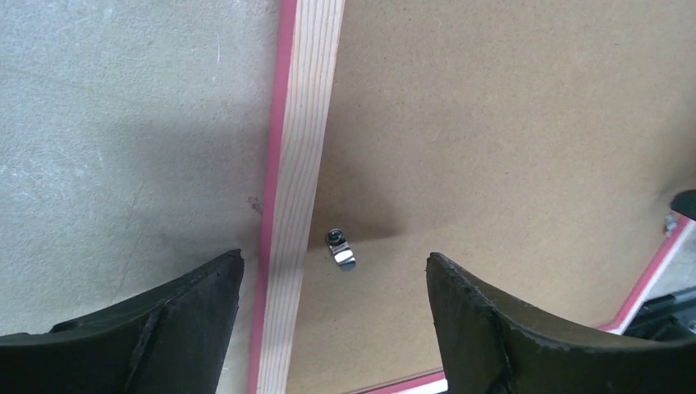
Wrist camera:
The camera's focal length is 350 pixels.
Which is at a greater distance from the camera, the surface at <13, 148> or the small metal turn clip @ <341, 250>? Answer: The small metal turn clip @ <341, 250>
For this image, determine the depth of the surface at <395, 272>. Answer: 19.3 centimeters
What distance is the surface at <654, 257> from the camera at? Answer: 32.3 centimeters
